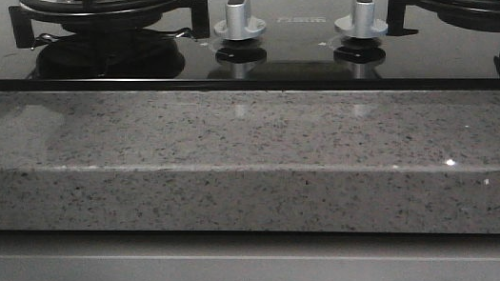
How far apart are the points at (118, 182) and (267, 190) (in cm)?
7.5
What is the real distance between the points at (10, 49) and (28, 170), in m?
0.74
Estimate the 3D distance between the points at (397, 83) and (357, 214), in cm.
10.3
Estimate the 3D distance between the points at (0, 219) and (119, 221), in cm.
6.3
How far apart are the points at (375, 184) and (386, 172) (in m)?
0.008
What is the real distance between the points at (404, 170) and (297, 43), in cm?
62.5
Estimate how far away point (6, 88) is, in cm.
31.4
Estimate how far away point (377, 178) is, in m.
0.23
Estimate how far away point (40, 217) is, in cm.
24.5
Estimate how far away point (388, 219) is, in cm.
24.2
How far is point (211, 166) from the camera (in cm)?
23.3
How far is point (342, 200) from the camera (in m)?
0.24
